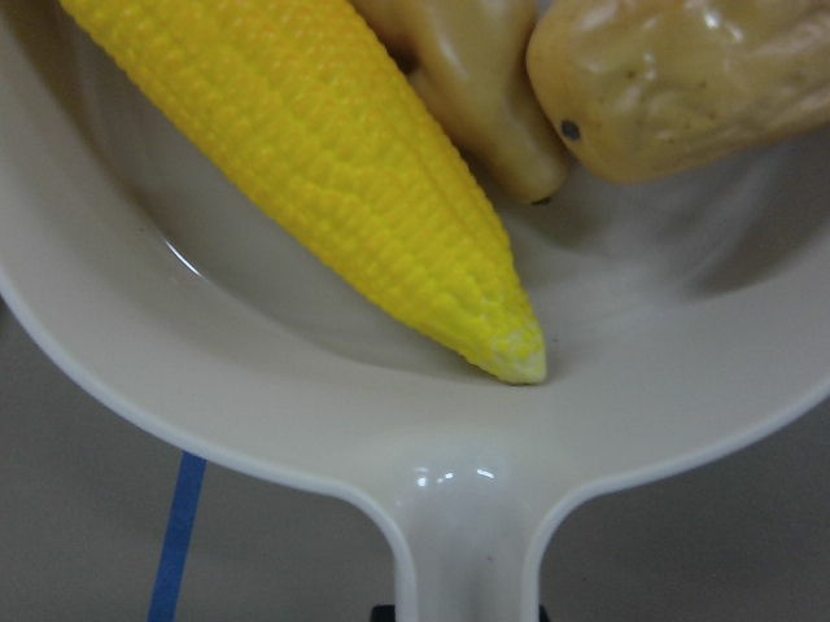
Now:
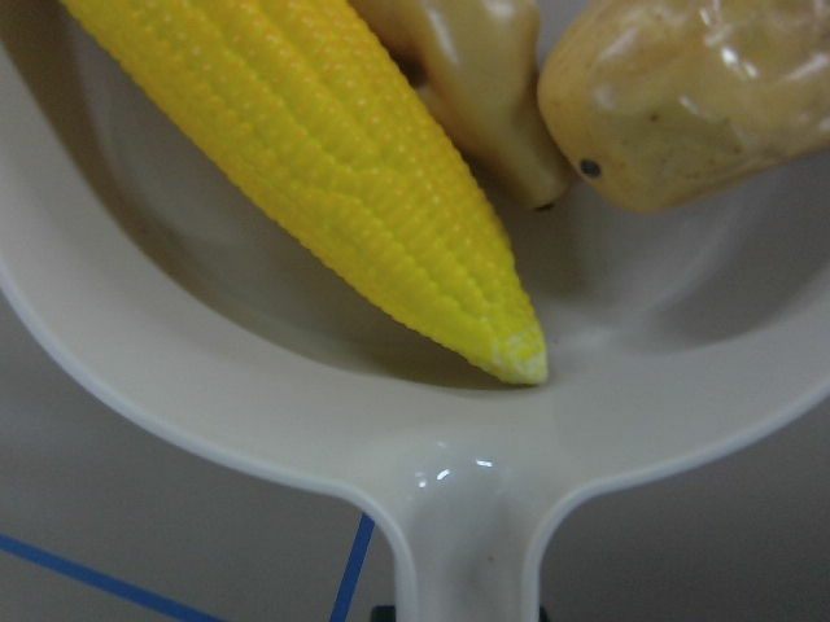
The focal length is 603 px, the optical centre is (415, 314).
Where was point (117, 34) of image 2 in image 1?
moved
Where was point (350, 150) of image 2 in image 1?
moved
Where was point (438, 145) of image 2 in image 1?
moved
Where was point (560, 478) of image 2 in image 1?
moved
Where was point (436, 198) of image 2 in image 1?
moved
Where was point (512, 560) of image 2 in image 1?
moved
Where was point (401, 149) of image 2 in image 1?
moved
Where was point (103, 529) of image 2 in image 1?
out of view
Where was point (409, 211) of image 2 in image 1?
moved
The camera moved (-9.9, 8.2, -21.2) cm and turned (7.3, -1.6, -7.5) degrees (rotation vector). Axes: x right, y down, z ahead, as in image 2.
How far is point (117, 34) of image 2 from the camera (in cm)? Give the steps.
In image 1: it moved, so can't triangulate
Estimated depth ≈ 13.2 cm
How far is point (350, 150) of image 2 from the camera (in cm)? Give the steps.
In image 1: it moved, so can't triangulate
Estimated depth ≈ 13.5 cm
